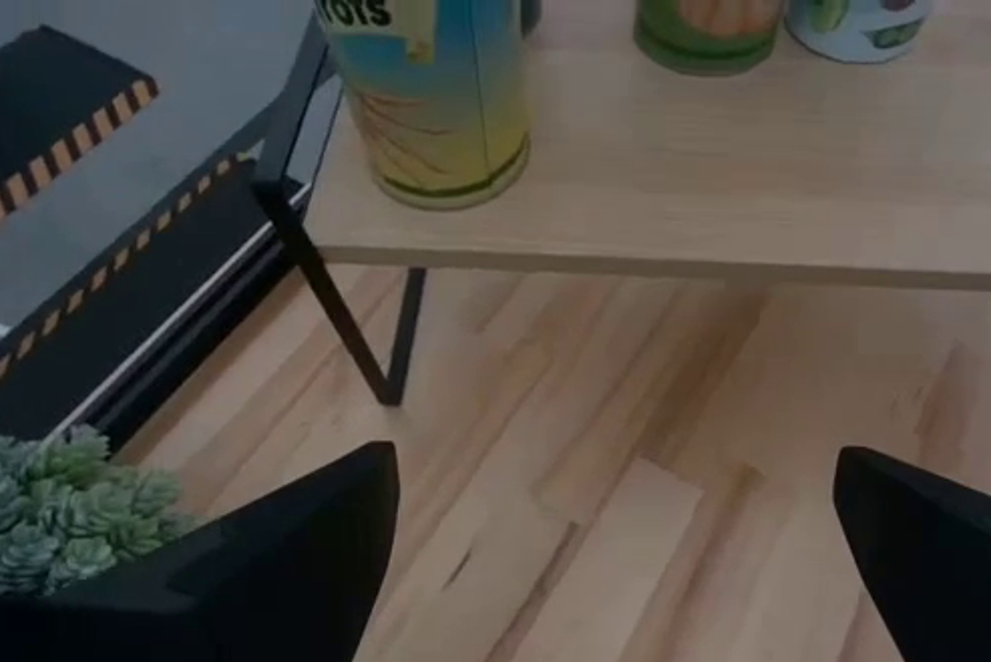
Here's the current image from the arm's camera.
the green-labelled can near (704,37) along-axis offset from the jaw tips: 22 cm
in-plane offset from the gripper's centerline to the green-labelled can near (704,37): Right 5 cm, up 9 cm
